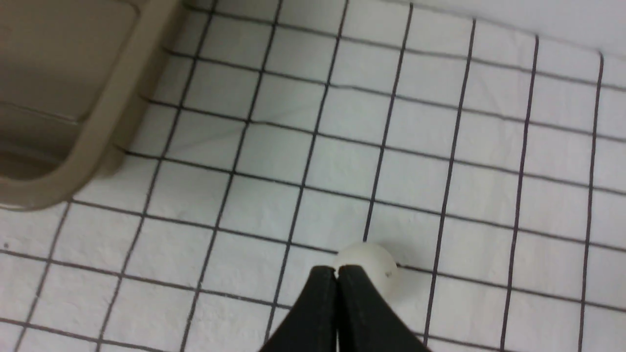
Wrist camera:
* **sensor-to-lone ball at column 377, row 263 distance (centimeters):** 24.2
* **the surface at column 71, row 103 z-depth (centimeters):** 23.8
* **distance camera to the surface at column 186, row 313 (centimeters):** 23.9
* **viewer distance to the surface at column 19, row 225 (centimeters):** 23.5
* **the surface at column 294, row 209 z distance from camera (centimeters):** 24.1
